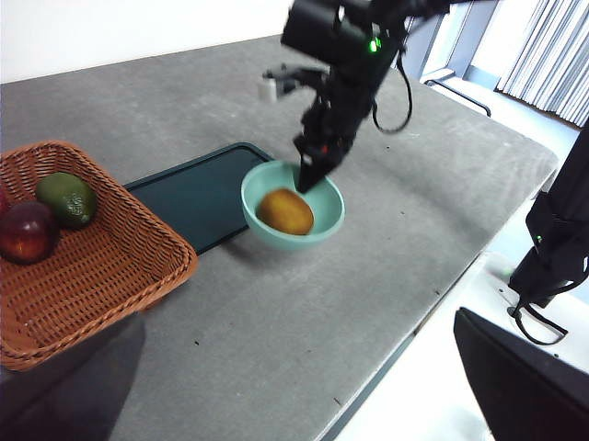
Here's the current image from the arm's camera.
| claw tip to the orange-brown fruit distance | 395 mm |
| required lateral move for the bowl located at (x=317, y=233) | right |
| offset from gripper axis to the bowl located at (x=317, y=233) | 18 mm to the right / 125 mm down |
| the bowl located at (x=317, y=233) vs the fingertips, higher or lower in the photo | higher |
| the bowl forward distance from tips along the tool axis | 374 mm |
